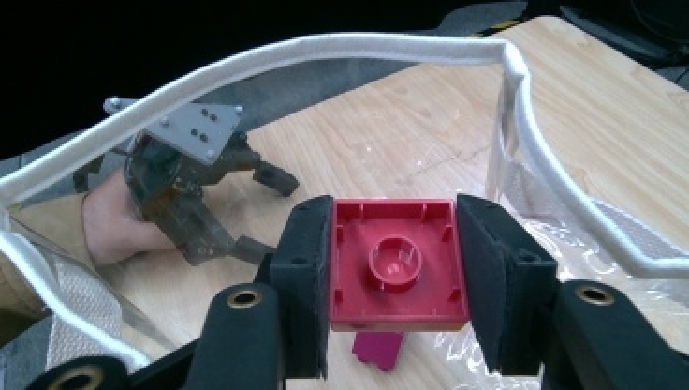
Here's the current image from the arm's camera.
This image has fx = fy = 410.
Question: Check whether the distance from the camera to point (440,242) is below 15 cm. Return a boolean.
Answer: True

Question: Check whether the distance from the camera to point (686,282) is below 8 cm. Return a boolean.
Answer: False

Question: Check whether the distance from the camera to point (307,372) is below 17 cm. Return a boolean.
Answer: True

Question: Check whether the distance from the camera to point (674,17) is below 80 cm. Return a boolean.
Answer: False

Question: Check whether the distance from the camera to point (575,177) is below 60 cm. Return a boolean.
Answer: True

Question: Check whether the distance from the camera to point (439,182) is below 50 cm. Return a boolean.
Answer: True

